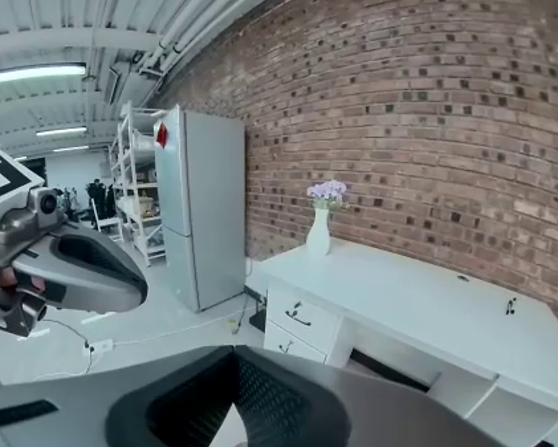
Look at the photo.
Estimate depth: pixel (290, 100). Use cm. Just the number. 130.7
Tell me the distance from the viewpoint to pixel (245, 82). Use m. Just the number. 1.535
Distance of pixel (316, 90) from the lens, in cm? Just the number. 117.6
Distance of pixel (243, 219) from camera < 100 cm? no
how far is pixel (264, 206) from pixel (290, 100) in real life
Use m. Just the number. 0.806
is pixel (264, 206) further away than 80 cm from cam yes
